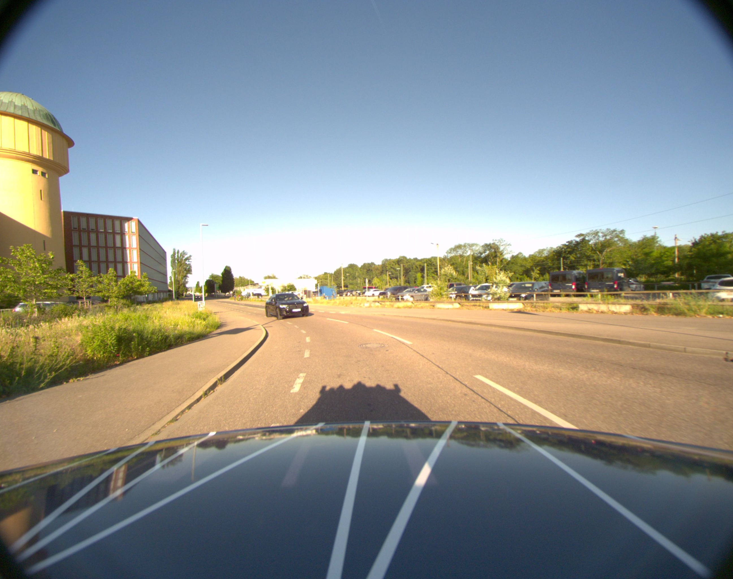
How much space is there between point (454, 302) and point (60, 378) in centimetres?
1694

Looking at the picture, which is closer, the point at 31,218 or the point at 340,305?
the point at 340,305

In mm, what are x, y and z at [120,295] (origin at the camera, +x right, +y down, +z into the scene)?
(-32269, 734, 34036)

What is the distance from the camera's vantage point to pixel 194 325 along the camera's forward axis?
10.4 m

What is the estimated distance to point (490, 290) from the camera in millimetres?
17624

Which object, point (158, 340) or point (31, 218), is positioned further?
point (31, 218)

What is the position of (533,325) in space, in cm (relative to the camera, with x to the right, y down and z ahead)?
(641, 138, 985)

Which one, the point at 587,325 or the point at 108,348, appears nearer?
the point at 108,348

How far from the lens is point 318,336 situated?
9.68 meters

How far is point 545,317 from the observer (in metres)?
11.6

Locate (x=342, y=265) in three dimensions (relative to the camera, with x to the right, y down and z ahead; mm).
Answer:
(-5949, -6019, 65573)

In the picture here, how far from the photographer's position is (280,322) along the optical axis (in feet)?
50.7

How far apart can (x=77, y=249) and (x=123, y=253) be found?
7.59m

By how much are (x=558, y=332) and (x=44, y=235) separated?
73986 mm

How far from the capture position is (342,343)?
825 centimetres

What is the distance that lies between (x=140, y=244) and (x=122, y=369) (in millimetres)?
77887

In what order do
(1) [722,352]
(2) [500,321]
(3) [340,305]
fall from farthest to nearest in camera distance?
(3) [340,305], (2) [500,321], (1) [722,352]

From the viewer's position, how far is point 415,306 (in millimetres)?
19555

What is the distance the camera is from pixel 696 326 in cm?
792

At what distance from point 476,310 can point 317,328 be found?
981 centimetres

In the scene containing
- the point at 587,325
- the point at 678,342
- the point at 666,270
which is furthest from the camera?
the point at 666,270

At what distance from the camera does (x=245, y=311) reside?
27.5 meters

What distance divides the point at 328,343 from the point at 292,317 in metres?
11.1
